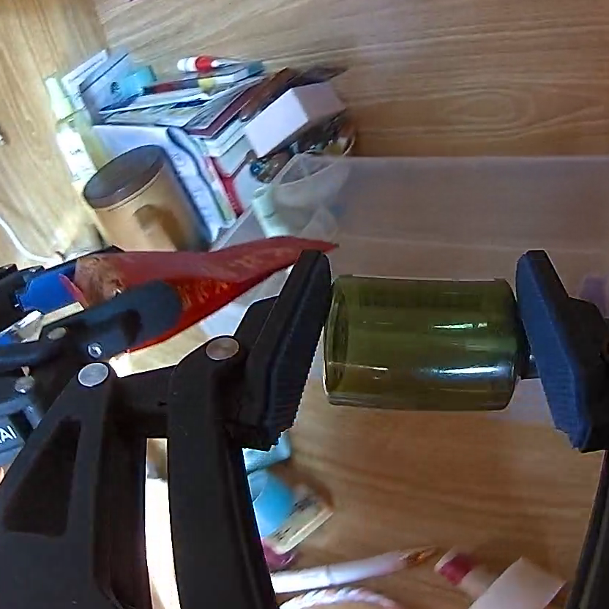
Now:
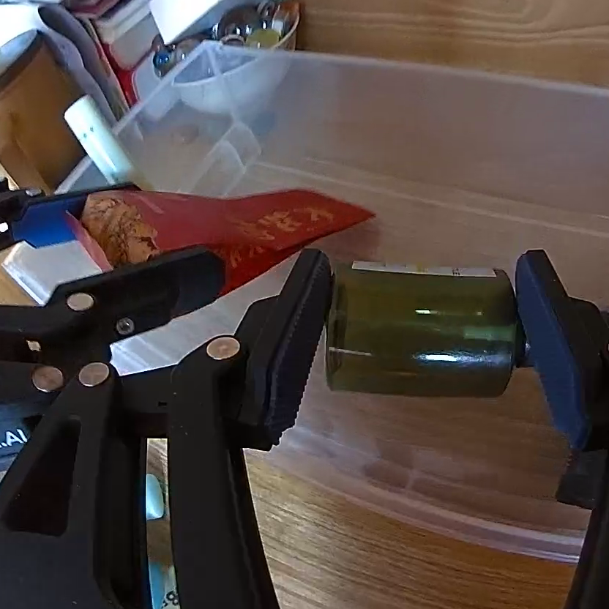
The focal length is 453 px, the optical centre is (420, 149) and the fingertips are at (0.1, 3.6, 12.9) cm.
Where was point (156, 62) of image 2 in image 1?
[252, 170]
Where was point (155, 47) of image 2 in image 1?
[249, 160]
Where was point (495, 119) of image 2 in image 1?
[493, 187]
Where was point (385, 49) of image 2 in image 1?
[417, 151]
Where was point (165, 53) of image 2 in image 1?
[259, 164]
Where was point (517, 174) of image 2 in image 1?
[514, 221]
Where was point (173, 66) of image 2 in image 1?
[273, 173]
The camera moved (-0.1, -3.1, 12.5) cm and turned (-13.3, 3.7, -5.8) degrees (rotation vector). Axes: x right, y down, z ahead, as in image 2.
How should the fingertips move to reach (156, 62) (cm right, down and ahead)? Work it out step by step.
Same point in image 1: (252, 170)
Lens distortion: too large to triangulate
Depth by eye ≈ 27.2 cm
Right of the camera ≈ -18.3 cm
Down from the camera ≈ -6.1 cm
From the fingertips = (right, down, depth) − fingertips = (-18.3, -6.1, 27.2) − (0.1, 3.6, 12.9) = (-18.4, -9.7, 14.3) cm
If I closed now, would that point be between the fingertips? no
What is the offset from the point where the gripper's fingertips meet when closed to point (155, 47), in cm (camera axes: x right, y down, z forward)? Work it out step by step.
Same point in image 1: (249, 160)
Lens distortion: too large to triangulate
Depth by eye ≈ 28.0 cm
Right of the camera ≈ -19.0 cm
Down from the camera ≈ -7.3 cm
From the fingertips = (right, down, depth) − fingertips = (-19.0, -7.3, 28.0) − (0.1, 3.6, 12.9) = (-19.1, -10.9, 15.1) cm
If I closed now, would that point be between the fingertips? no
